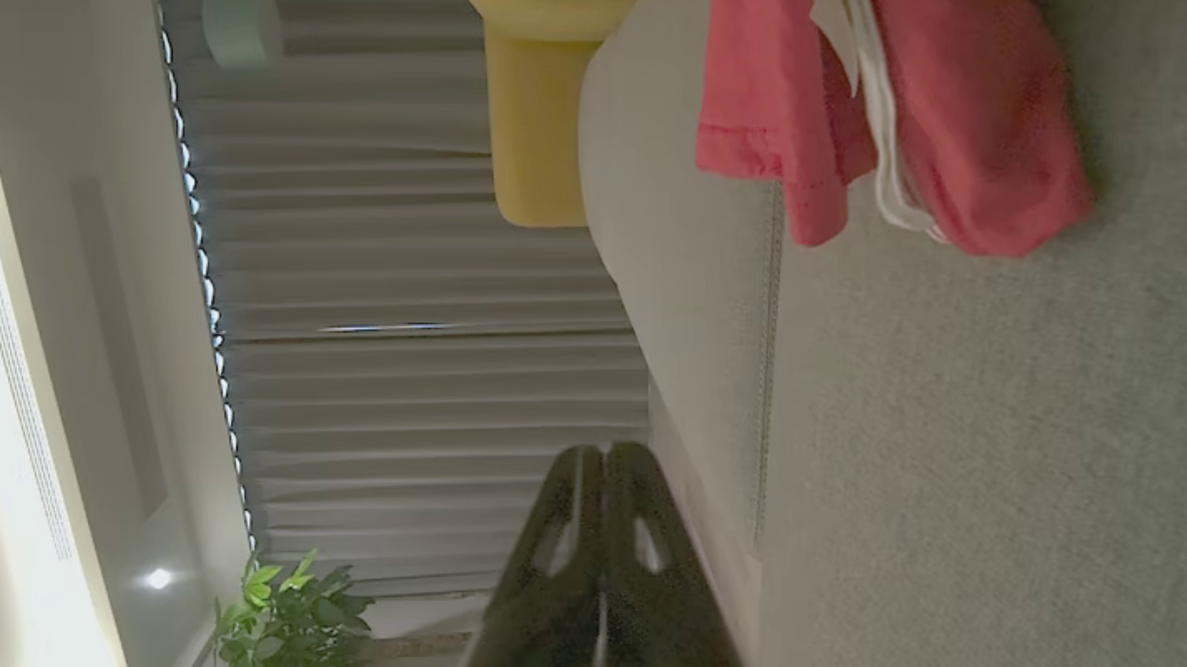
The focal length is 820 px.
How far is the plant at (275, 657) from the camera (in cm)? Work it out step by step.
Real size ≈ 57.7 cm
Edges: (219, 661), (358, 653)
Size in the image = √((358 - 219)² + (661 - 653)²) = 139 px
Depth = focal length × real size / size in the image = 820 × 57.7 / 139 = 340.4 cm
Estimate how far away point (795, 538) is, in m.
0.366
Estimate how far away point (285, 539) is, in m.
4.240
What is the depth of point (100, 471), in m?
3.352
